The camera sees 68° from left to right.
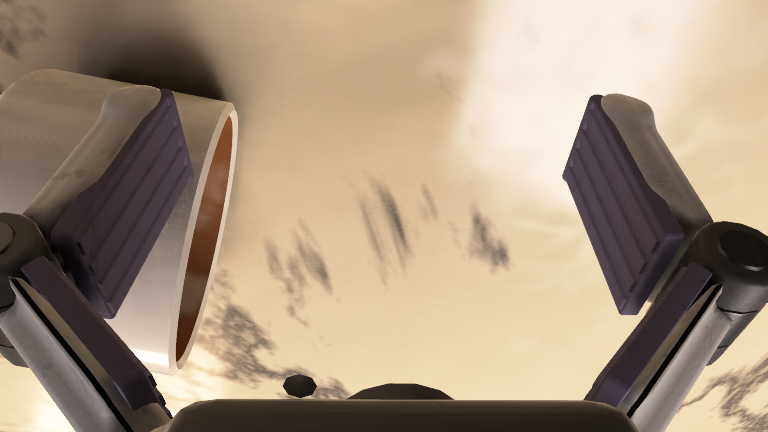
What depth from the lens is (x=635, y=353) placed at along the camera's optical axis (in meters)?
0.081

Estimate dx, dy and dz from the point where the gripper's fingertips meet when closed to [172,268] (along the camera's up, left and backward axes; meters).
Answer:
(-0.033, 0.049, -0.004)

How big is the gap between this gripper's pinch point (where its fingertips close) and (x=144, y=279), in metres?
0.067

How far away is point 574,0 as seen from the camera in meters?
0.177

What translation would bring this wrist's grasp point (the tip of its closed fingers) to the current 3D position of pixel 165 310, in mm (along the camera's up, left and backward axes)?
(-44, 52, -7)

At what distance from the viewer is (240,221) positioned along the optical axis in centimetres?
23.7

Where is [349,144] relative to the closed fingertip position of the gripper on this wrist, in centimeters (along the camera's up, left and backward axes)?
(0.6, 1.1, -7.7)

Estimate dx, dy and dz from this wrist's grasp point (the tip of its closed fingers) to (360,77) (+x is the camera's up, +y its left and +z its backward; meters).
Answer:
(0.027, 0.006, -0.057)

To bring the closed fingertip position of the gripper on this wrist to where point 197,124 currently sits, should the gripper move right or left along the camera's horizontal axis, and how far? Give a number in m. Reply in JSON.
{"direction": "left", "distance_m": 0.048}

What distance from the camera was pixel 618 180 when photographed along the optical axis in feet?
0.372

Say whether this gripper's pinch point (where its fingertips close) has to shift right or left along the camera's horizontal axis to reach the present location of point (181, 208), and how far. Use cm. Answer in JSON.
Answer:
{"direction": "left", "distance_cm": 4.8}

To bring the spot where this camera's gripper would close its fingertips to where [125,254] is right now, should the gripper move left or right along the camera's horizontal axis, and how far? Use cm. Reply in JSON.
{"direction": "left", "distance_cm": 4.7}

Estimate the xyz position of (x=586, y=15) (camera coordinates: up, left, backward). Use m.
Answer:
(0.064, -0.064, -0.180)

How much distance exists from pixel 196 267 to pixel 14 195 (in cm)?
8.7

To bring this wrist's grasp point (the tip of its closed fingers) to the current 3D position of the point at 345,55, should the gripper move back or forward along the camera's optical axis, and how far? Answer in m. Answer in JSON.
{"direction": "forward", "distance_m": 0.051}

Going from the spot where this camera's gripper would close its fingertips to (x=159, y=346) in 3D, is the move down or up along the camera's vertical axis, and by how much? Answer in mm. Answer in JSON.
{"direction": "down", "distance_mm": 54}

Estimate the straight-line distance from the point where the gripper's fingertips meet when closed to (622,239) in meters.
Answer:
0.060

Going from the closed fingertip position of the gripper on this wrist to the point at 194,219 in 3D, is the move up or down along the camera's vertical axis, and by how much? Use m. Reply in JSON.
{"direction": "down", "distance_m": 0.021}

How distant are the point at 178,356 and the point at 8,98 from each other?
0.289 ft

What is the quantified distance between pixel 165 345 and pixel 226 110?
0.220 feet
